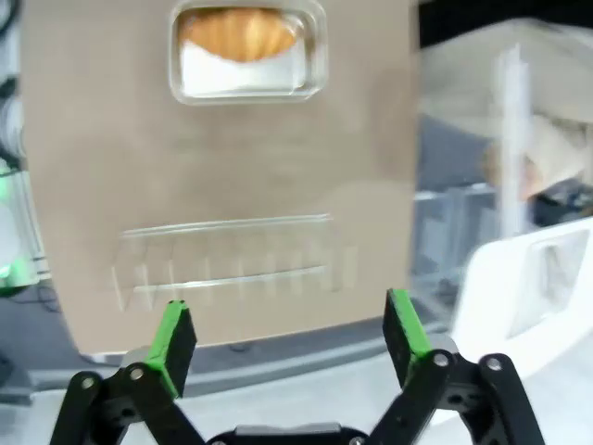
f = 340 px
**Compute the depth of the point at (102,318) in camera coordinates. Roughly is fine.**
465 mm

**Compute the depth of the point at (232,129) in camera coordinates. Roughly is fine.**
435 mm

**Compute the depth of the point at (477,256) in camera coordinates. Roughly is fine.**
662 mm

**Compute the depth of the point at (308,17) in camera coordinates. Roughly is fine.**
413 mm

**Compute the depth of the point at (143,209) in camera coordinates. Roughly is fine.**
433 mm

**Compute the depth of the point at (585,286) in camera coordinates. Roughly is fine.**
922 mm

